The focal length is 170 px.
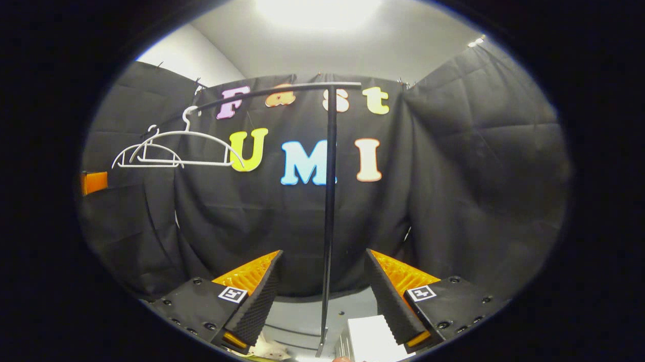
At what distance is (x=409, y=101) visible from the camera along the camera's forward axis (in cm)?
94.2

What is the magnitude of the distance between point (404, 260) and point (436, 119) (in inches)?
43.08

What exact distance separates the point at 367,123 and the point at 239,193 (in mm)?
1012

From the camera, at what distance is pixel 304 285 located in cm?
102.9

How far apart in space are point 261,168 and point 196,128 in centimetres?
77.8

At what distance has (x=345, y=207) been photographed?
3.323ft

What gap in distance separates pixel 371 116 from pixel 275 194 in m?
0.87

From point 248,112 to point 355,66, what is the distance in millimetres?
1767

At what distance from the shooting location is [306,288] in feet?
3.39

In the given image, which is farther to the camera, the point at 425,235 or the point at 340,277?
the point at 340,277

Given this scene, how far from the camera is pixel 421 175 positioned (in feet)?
2.87

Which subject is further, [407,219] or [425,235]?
[407,219]

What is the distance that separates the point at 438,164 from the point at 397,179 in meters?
0.31

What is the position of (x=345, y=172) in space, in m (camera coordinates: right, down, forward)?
(0.143, -0.058, 1.008)

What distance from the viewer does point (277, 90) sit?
0.28 m

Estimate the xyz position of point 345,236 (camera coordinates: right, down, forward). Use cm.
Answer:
(15.6, 41.9, 102.5)

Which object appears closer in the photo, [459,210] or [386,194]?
[459,210]

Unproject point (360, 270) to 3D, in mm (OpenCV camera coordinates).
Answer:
(304, 810, 1099)

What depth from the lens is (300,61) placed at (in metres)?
1.76

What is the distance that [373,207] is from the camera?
3.366 feet

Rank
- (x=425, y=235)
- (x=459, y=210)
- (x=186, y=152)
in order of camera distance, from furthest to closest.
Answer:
1. (x=186, y=152)
2. (x=425, y=235)
3. (x=459, y=210)

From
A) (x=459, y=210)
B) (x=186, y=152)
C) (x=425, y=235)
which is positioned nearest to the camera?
(x=459, y=210)

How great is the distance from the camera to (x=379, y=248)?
1.06 meters
